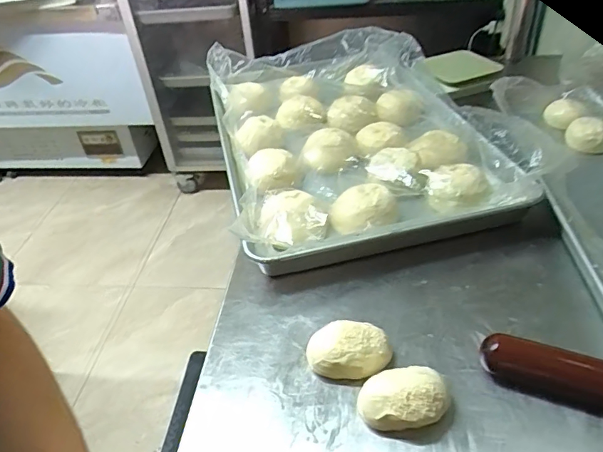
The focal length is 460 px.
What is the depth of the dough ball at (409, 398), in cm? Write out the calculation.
Endpoints: (356, 405), (448, 391)
Real span ~ 8.6 cm
Span in pixels = sqrt((448 - 356)**2 + (405 - 391)**2) = 93 px
Depth = focal length * real span / span in pixels = 460 * 8.6 / 93 = 42.5 cm
